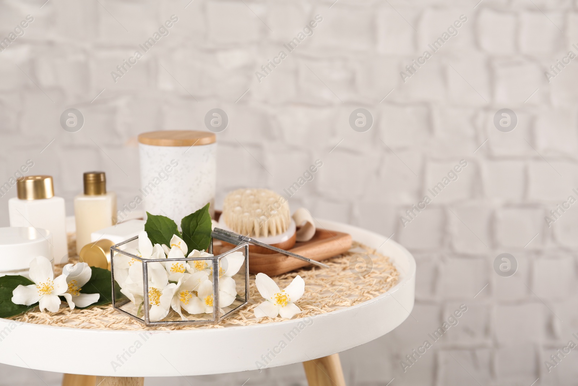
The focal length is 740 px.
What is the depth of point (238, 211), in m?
0.73
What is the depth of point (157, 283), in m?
0.59
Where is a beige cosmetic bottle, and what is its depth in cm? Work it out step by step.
Position in the image: (94, 208)
Endpoints: (79, 253), (101, 171)
Size in pixels = √((101 − 79)² + (253 − 171)²) = 85 px
Physical size ≈ 8.7 cm
Depth = focal length × physical size ÷ size in pixels = 740 × 8.7 ÷ 85 = 75.7 cm
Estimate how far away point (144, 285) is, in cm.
59.0
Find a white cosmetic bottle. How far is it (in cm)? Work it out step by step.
Position in the image: (40, 211)
Endpoints: (22, 179), (67, 261)
Size in pixels = √((67 − 22)² + (261 − 179)²) = 94 px
Physical size ≈ 9.3 cm
Depth = focal length × physical size ÷ size in pixels = 740 × 9.3 ÷ 94 = 73.2 cm
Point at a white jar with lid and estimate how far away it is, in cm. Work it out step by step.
Position in the image: (177, 172)
Endpoints: (166, 215), (188, 130)
Size in pixels = √((188 − 166)² + (215 − 130)²) = 88 px
Physical size ≈ 8.7 cm
Depth = focal length × physical size ÷ size in pixels = 740 × 8.7 ÷ 88 = 73.2 cm
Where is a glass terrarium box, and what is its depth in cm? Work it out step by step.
Position in the image: (180, 285)
Endpoints: (112, 284), (248, 285)
Size in pixels = √((248 − 112)² + (285 − 284)²) = 136 px
Physical size ≈ 11.0 cm
Depth = focal length × physical size ÷ size in pixels = 740 × 11.0 ÷ 136 = 59.9 cm
